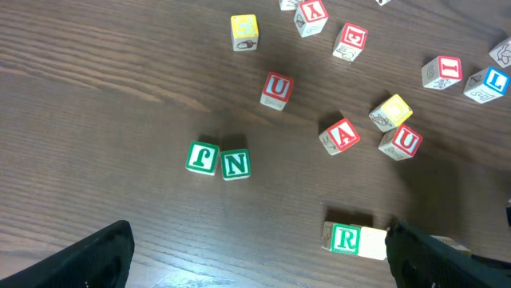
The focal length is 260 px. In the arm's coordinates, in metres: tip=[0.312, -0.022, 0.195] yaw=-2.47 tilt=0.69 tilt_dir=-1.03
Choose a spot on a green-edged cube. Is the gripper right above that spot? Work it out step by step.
Green-edged cube: pixel (341, 235)
Where the gripper would land: (235, 215)
Offset right in the picture ≈ 0.109 m
Offset up in the picture ≈ -0.019 m
Picture right, in the arm's axes = (cos(yaw), sin(yaw)) = (cos(-2.47), sin(-2.47)) = (-0.783, -0.622)
Picture up, in the arm's axes = (-sin(yaw), cos(yaw)) = (0.622, -0.783)
Move = offset right · picture right + offset up · picture up = 0.109 · (-0.783, -0.622) + (-0.019) · (0.622, -0.783) = (-0.097, -0.053) m
Goal = tip + move = (0.312, -0.022) + (-0.097, -0.053) = (0.215, -0.075) m
Length of the move = √((-0.097)² + (-0.053)²) = 0.111 m
Lined up (within 0.02 m)? 0.111 ≥ 0.02, so no
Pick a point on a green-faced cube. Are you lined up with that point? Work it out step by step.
Green-faced cube: pixel (203, 153)
Where the gripper would land: (235, 215)
Offset right in the picture ≈ -0.036 m
Offset up in the picture ≈ 0.063 m
Picture right, in the arm's axes = (cos(yaw), sin(yaw)) = (cos(-2.47), sin(-2.47)) = (-0.783, -0.622)
Picture up, in the arm's axes = (-sin(yaw), cos(yaw)) = (0.622, -0.783)
Move = offset right · picture right + offset up · picture up = -0.036 · (-0.783, -0.622) + 0.063 · (0.622, -0.783) = (0.067, -0.027) m
Goal = tip + move = (0.312, -0.022) + (0.067, -0.027) = (0.379, -0.049) m
Length of the move = √(0.067² + (-0.027)²) = 0.072 m
Lined up (within 0.02 m)? 0.072 ≥ 0.02, so no
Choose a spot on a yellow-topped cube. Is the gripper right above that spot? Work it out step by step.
Yellow-topped cube: pixel (243, 28)
Where the gripper would land: (235, 215)
Offset right in the picture ≈ 0.003 m
Offset up in the picture ≈ 0.214 m
Picture right, in the arm's axes = (cos(yaw), sin(yaw)) = (cos(-2.47), sin(-2.47)) = (-0.783, -0.622)
Picture up, in the arm's axes = (-sin(yaw), cos(yaw)) = (0.622, -0.783)
Move = offset right · picture right + offset up · picture up = 0.003 · (-0.783, -0.622) + 0.214 · (0.622, -0.783) = (0.131, -0.169) m
Goal = tip + move = (0.312, -0.022) + (0.131, -0.169) = (0.443, -0.191) m
Length of the move = √(0.131² + (-0.169)²) = 0.214 m
Lined up (within 0.02 m)? 0.214 ≥ 0.02, so no
